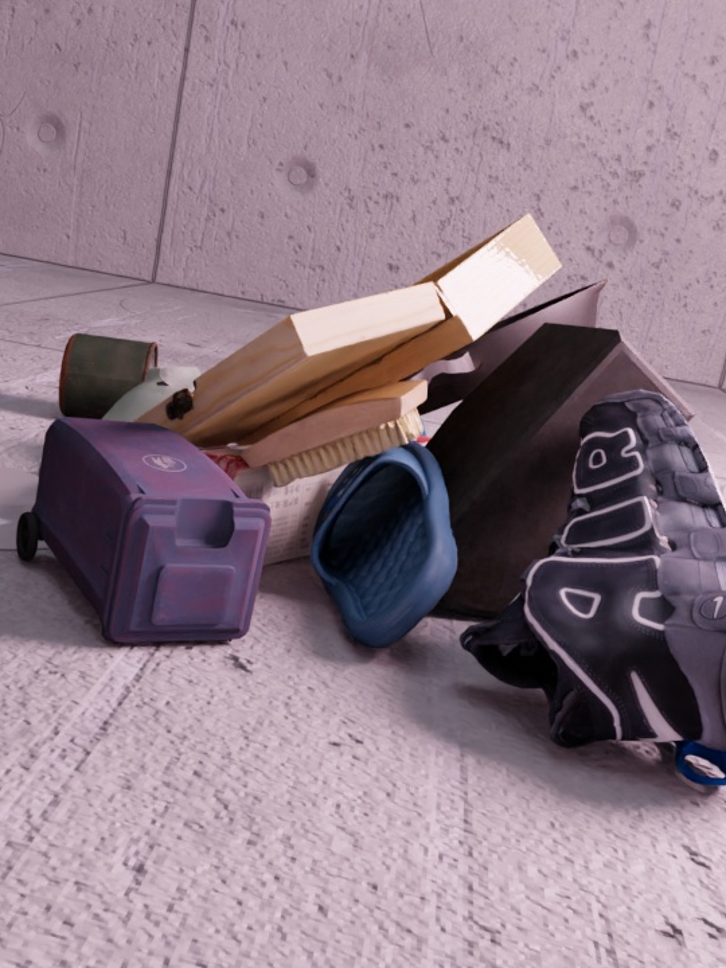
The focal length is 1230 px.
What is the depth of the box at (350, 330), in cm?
83.5
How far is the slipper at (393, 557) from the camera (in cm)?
75.5
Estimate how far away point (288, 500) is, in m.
0.869
